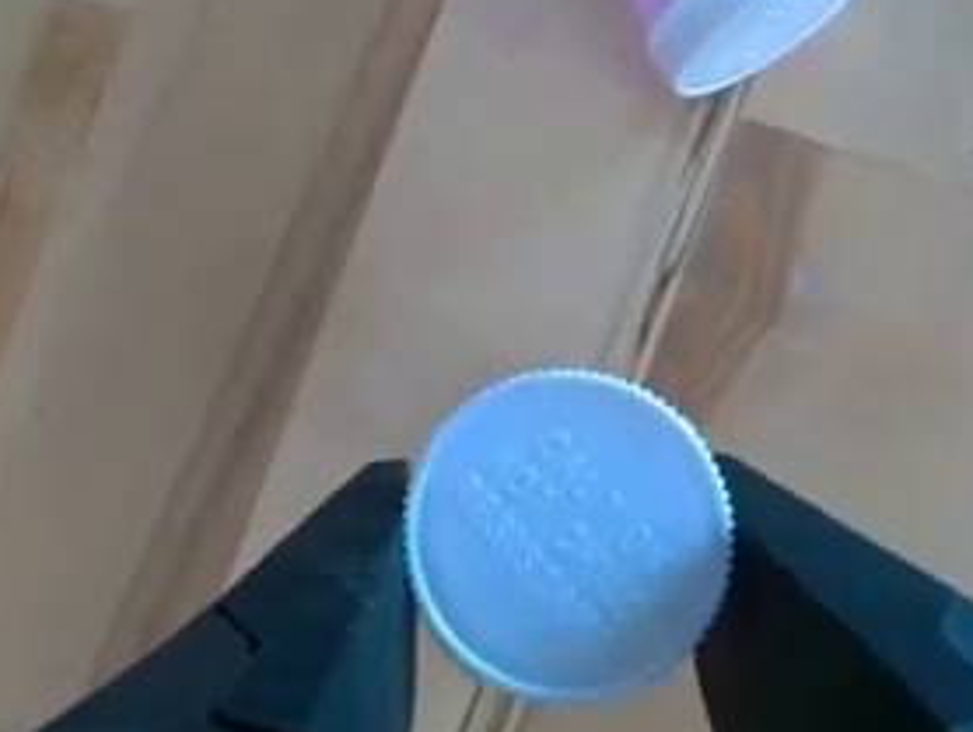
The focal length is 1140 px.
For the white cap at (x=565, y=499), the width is 2.5 centimeters.
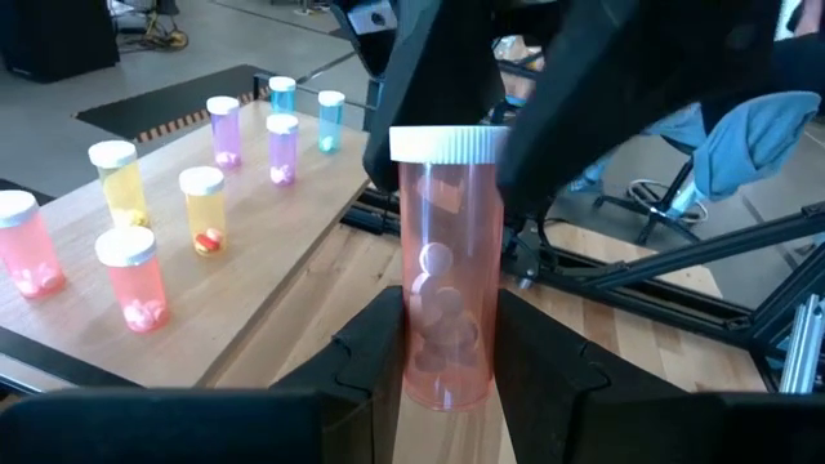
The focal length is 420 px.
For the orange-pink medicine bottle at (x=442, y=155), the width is 2.1 centimeters.
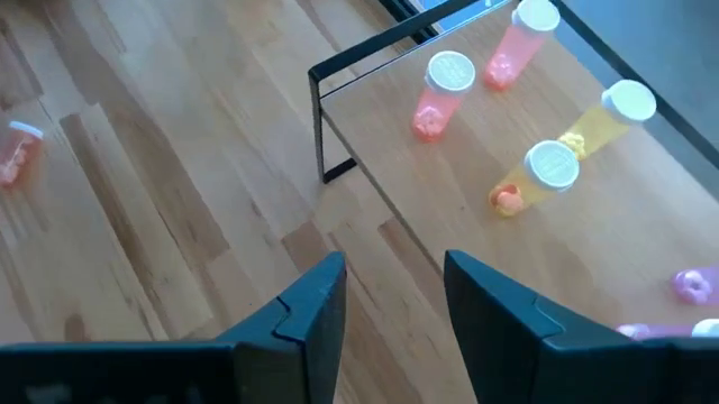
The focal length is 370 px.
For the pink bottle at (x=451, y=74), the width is 2.4 centimeters.
